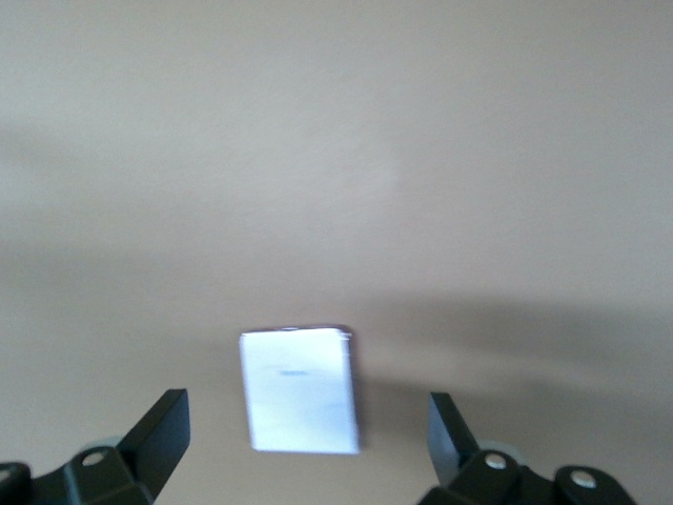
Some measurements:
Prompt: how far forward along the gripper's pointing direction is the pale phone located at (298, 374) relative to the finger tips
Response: 4.1 inches.

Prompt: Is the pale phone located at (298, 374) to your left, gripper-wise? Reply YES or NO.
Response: YES.

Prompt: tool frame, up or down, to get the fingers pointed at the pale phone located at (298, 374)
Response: Down.

